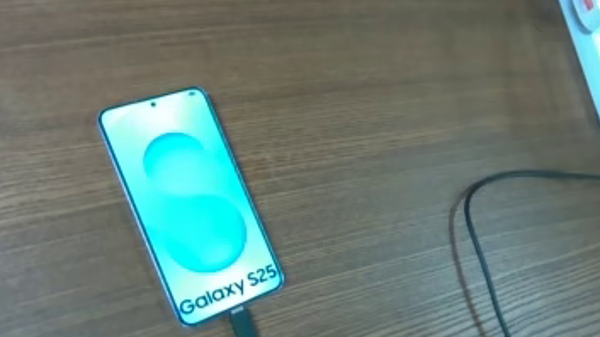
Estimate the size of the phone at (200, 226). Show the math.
Actual span ≈ 14.3 cm
Endpoints: (147, 99), (234, 306)
Span in pixels = √((234 - 147)² + (306 - 99)²) = 225 px
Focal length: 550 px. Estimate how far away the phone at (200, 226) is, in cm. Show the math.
Depth = focal length × actual span / span in pixels = 550 × 14.3 / 225 = 35.0 cm
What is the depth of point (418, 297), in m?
0.409
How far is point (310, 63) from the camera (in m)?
0.415
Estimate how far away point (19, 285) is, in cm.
30.5
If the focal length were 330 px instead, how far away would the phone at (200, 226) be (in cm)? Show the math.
Depth = focal length × actual span / span in pixels = 330 × 14.3 / 225 = 21.0 cm
